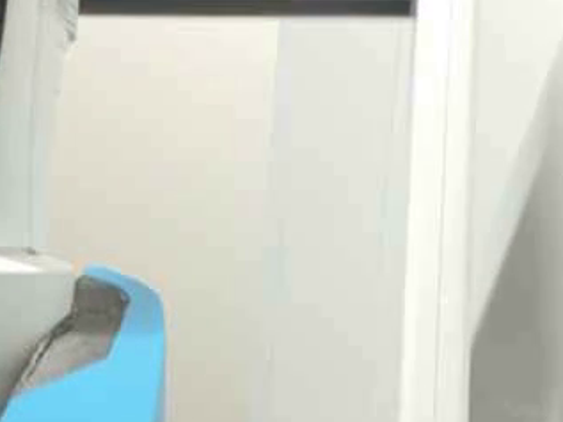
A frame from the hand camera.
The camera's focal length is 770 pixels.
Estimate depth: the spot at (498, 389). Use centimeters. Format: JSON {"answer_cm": 33.4}
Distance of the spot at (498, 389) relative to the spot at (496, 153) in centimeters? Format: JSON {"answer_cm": 10.1}
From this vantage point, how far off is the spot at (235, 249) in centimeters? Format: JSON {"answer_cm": 103.3}
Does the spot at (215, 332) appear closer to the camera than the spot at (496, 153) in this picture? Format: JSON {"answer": false}
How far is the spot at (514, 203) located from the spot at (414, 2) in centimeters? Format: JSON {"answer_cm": 10.4}
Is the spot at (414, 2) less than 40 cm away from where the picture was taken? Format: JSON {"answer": true}
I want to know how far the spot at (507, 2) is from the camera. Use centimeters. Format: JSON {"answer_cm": 34.0}
